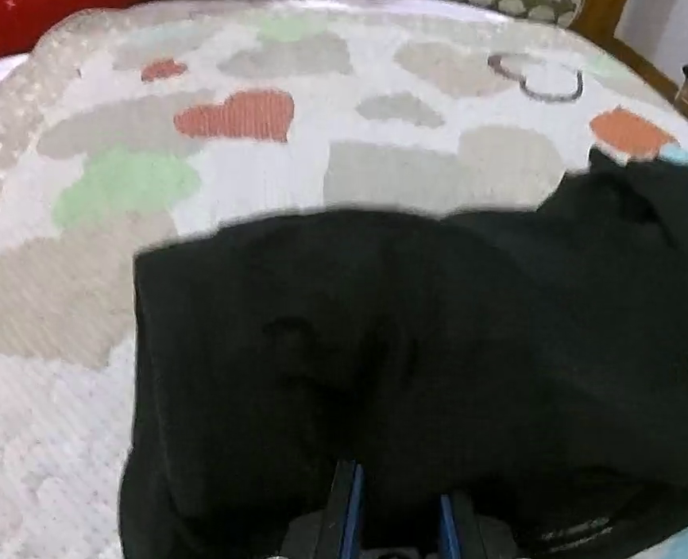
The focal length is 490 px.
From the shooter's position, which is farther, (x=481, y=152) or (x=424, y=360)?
(x=481, y=152)

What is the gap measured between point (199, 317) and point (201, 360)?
17 mm

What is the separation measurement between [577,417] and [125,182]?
11.05 inches

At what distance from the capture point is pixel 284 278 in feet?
0.520

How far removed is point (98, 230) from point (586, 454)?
0.261m

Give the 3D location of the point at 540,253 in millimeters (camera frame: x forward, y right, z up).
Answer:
(203, 85, 13)

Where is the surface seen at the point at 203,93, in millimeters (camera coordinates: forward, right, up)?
(376, -117, 157)

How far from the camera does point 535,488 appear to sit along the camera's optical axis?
0.121 m

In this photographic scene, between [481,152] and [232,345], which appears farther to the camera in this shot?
[481,152]

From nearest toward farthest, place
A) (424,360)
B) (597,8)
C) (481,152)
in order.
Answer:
(424,360)
(481,152)
(597,8)

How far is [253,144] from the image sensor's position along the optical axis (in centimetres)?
32.0

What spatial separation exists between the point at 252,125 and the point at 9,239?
18.2 centimetres

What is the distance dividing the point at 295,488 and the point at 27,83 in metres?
0.488

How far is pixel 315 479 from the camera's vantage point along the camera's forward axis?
0.120 metres

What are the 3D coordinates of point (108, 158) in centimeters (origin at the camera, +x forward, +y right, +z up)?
(30.6, -16.3, 8.9)

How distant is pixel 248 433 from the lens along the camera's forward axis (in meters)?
0.125

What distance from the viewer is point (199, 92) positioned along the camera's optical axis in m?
0.378

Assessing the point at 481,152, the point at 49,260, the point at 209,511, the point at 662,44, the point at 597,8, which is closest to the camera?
the point at 209,511

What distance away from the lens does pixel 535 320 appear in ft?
0.498

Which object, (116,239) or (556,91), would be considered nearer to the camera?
(116,239)

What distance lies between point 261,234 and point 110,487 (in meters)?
0.110

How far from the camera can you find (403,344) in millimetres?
139

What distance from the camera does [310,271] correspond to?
0.159 metres
